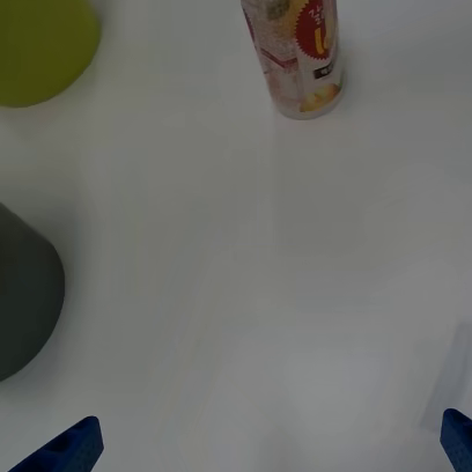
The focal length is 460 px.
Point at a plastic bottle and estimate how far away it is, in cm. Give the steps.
Location: (290, 24)
Edge pixels: (247, 24), (337, 13)
Apparent size = sqrt((337 - 247)**2 + (24 - 13)**2) = 91 px
Actual size ~ 6.5 cm
Distance = focal length * actual size / apparent size = 460 * 6.5 / 91 = 32.9 cm
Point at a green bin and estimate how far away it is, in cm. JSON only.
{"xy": [39, 24], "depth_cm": 41.6}
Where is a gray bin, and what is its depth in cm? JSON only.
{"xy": [23, 297], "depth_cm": 34.5}
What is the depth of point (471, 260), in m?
0.33
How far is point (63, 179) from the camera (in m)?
0.44
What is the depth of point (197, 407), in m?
0.34
